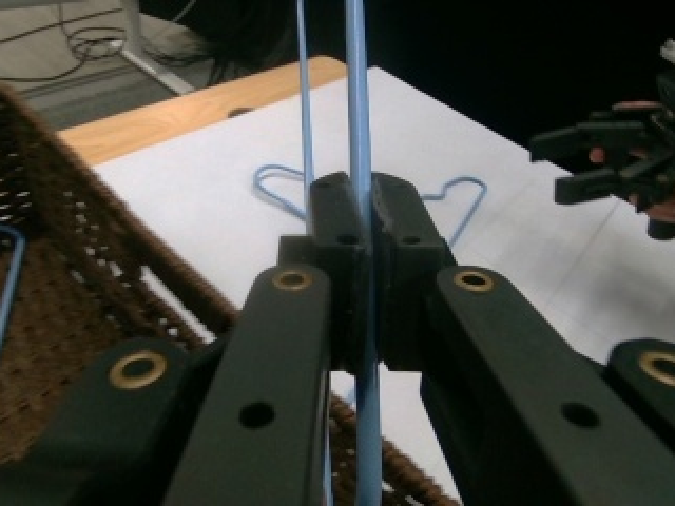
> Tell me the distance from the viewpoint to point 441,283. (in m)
around 0.079 m
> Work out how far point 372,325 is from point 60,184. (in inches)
around 10.5 in
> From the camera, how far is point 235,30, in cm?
around 186.5 cm
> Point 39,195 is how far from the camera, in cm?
around 32.1 cm
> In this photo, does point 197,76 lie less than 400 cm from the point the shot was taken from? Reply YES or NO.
YES
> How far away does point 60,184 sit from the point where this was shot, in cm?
around 28.3 cm
